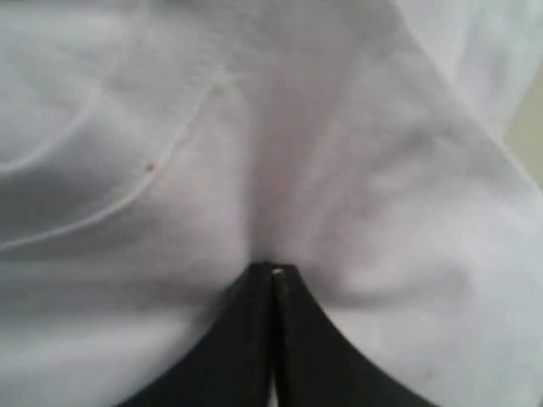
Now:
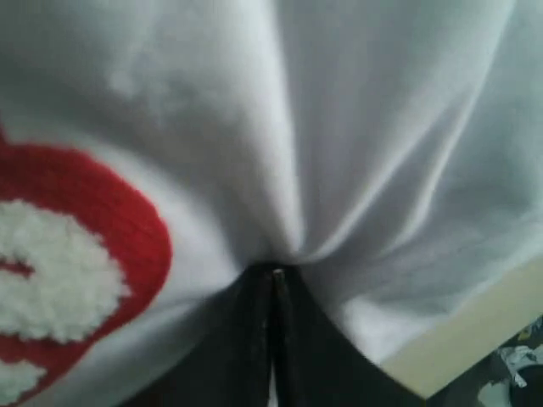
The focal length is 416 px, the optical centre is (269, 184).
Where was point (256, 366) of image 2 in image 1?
on the gripper
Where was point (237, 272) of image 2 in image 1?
moved
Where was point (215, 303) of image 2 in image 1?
moved
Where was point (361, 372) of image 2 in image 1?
on the gripper
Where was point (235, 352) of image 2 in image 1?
on the gripper
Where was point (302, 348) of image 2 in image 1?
on the gripper
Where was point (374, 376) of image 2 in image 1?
on the gripper
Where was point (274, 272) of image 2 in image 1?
on the gripper
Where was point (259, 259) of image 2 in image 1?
moved
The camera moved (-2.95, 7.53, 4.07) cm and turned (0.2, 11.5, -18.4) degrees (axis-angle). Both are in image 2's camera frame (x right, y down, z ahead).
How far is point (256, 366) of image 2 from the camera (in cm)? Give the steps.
Same point in image 1: it moves with the camera, so can't triangulate
Depth ≈ 7.0 cm
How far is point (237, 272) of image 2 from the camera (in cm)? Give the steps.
Same point in image 1: it moved, so can't triangulate
Depth ≈ 11.6 cm
